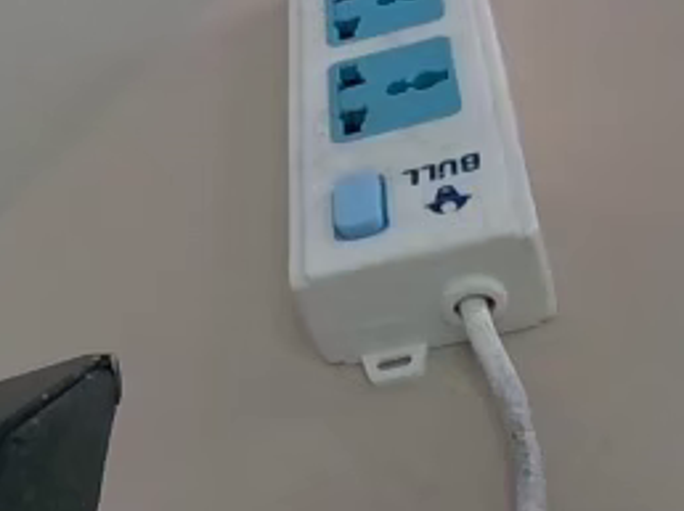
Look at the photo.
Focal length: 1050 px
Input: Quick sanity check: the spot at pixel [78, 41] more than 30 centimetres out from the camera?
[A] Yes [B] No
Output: [A] Yes
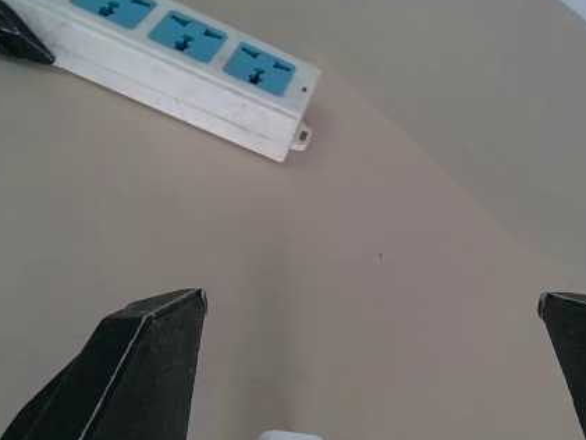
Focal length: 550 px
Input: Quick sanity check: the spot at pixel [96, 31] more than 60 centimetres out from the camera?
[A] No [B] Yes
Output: [A] No
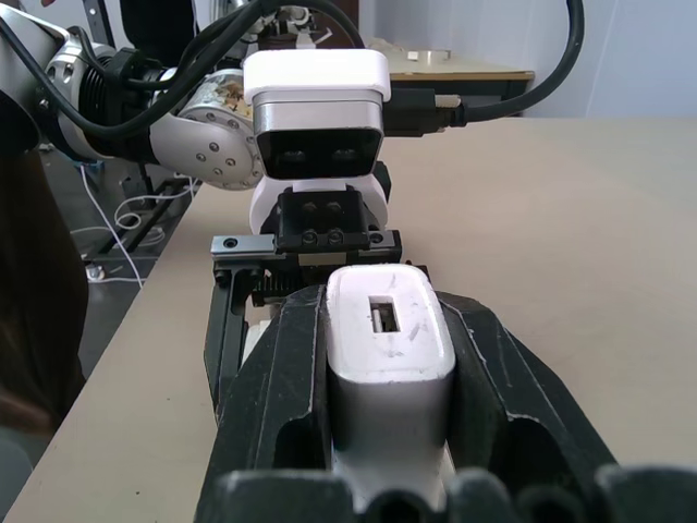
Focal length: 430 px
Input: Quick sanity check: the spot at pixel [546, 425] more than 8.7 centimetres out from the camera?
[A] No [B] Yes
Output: [A] No
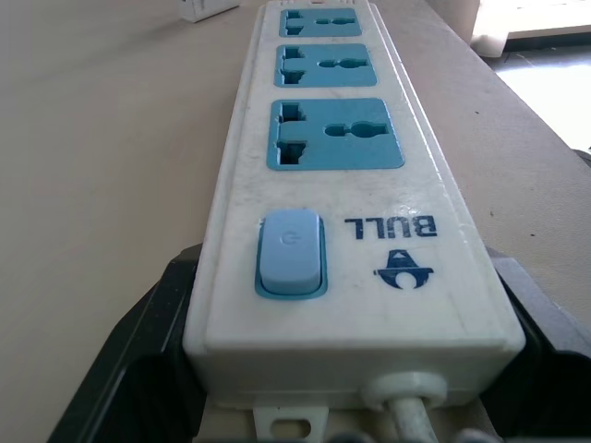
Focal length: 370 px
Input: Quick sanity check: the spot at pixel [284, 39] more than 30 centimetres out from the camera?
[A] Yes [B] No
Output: [B] No
